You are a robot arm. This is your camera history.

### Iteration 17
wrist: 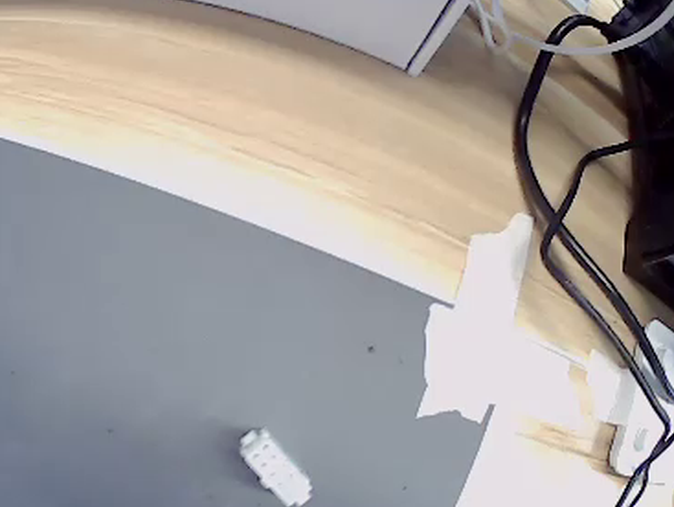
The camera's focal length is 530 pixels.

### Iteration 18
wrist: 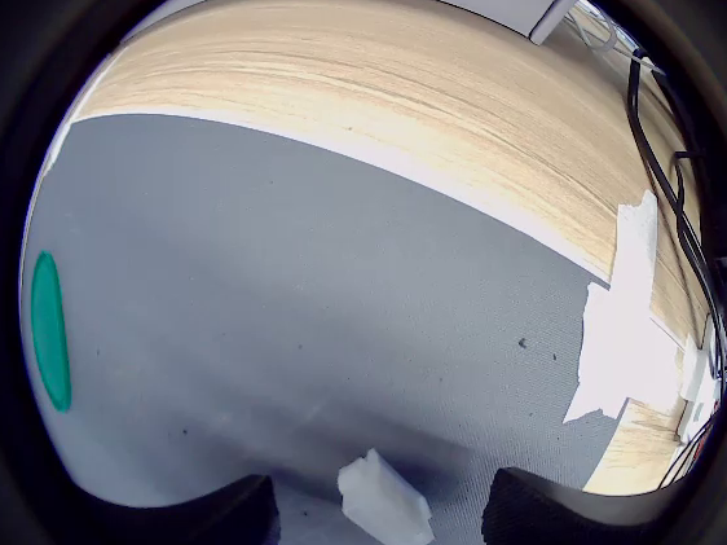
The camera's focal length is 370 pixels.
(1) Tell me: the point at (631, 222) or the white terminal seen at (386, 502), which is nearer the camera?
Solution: The white terminal seen at (386, 502).
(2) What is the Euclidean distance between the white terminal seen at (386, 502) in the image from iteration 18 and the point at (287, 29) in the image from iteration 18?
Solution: 15.3cm.
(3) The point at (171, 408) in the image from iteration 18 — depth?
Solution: 8.5cm.
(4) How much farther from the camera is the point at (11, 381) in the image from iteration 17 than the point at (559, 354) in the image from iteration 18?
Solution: 7.3cm.
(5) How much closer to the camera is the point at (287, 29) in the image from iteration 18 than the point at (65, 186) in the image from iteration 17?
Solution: 8.4cm.
